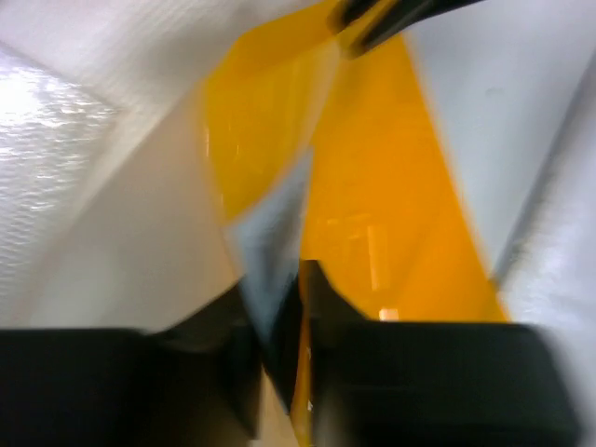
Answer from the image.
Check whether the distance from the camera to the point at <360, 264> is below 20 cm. No
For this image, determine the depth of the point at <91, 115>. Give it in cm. Approx. 14.8 cm
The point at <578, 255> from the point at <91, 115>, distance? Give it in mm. Approx. 515 mm
